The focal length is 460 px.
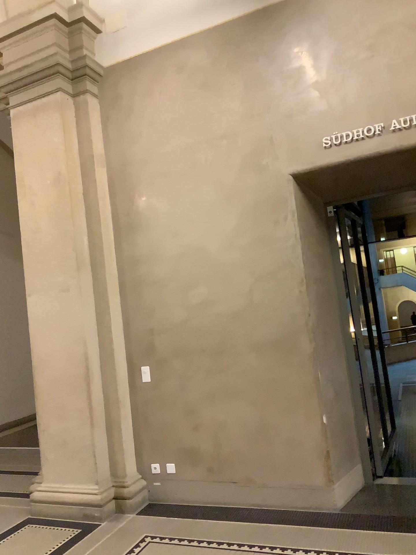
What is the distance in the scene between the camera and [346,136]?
369cm

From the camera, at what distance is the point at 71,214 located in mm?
4406

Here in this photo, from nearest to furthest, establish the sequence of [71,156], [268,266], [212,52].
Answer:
[268,266], [212,52], [71,156]

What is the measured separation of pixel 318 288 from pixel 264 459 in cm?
151

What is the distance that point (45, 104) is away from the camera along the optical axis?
447 centimetres

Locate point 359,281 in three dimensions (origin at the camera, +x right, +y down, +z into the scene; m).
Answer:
(1.46, 0.10, 4.41)

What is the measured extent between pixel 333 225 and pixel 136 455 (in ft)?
9.32

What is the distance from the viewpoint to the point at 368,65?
3631 mm

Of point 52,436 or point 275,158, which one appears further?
point 52,436

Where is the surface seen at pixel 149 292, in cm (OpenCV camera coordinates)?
(-54, 20, 436)

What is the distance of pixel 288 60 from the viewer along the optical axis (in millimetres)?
3895

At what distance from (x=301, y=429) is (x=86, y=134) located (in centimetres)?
336

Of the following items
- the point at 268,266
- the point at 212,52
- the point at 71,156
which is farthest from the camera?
the point at 71,156

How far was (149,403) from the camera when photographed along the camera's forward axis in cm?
432

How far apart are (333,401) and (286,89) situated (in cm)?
270

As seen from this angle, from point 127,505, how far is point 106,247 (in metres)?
2.38

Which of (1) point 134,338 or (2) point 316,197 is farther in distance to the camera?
(1) point 134,338

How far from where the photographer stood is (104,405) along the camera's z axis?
4246mm

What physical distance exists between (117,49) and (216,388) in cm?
340

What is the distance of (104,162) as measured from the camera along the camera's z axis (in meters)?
4.56

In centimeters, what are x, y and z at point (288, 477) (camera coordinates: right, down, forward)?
(67, 169, 378)

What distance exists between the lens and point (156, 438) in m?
4.28
